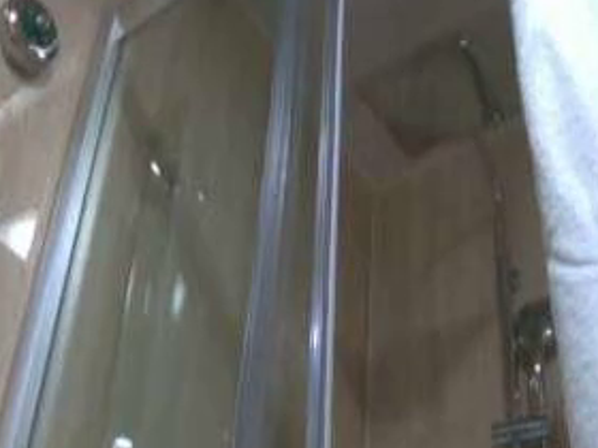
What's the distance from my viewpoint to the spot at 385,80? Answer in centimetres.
Roughly 137.3 centimetres.
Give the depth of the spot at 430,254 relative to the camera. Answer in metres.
About 1.636 metres.
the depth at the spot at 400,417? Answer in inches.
59.5 inches or so.
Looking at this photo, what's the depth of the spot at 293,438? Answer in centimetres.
It's about 65.6 centimetres away.
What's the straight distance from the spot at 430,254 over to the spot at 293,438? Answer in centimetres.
Around 103.4 centimetres.
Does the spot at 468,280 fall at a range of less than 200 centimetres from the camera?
Yes.
